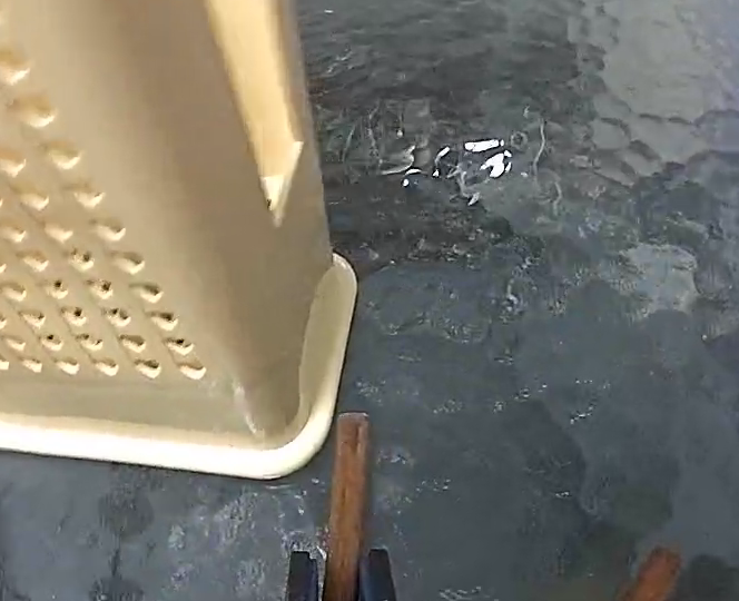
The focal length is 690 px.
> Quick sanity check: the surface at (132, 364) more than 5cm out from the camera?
Yes
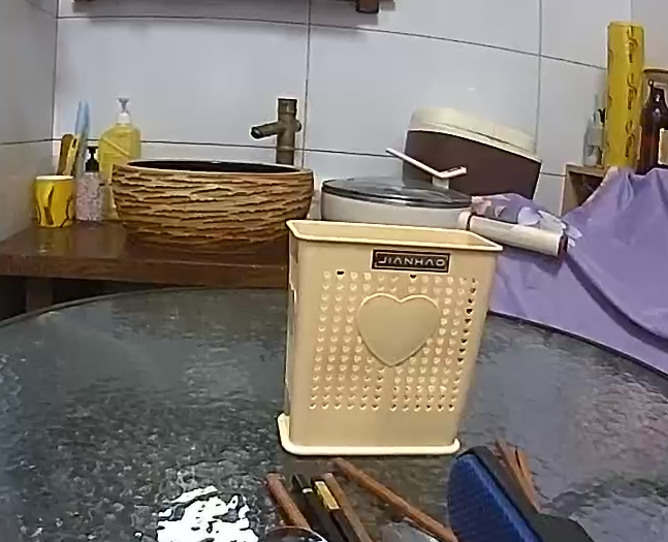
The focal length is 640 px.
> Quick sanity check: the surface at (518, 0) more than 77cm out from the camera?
Yes
